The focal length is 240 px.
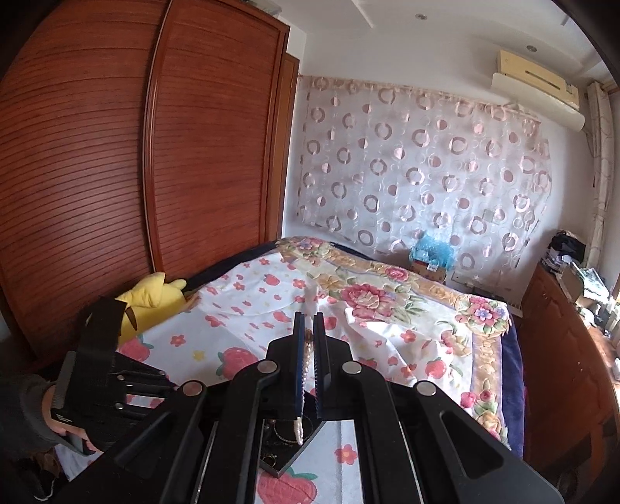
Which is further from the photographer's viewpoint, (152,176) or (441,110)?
(441,110)

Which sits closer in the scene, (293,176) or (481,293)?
(481,293)

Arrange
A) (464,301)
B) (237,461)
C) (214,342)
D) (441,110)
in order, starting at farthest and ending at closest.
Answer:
(441,110) > (464,301) > (214,342) > (237,461)

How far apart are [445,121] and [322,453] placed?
2.050m

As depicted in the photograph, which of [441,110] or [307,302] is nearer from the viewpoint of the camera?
[307,302]

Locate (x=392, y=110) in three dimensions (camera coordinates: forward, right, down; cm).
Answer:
(156.8, 67.8, -122.4)

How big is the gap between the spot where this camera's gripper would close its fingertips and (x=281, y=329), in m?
0.689

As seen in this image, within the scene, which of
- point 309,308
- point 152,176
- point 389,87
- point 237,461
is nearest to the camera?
point 237,461

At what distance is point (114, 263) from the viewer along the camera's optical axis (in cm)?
69.6

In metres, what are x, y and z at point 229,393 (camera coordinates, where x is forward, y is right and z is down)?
(0.063, -0.025, 0.041)

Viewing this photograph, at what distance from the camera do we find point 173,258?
0.915m

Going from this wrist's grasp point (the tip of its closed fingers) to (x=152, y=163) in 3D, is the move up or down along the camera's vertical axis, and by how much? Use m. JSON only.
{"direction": "up", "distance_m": 0.396}

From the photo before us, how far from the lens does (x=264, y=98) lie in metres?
1.021

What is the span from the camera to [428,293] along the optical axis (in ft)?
3.794

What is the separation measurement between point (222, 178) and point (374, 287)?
3.047 ft

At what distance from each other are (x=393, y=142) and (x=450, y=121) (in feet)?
1.711

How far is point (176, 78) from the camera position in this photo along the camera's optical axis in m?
0.598

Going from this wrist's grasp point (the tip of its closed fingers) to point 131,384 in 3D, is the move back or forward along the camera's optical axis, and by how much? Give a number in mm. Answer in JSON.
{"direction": "forward", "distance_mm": 33}

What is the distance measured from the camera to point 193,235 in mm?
985

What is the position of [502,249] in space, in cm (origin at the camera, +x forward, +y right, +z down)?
(144.6, 155.3, -9.8)

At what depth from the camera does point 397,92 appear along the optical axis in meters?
1.482

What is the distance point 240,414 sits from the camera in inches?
2.20

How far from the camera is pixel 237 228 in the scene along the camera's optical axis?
4.042ft

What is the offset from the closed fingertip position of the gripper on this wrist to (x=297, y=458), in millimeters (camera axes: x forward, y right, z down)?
(124, -18, 244)

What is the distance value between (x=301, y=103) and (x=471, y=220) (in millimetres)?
1831

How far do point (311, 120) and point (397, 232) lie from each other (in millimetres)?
1282

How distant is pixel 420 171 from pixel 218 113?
1.521m
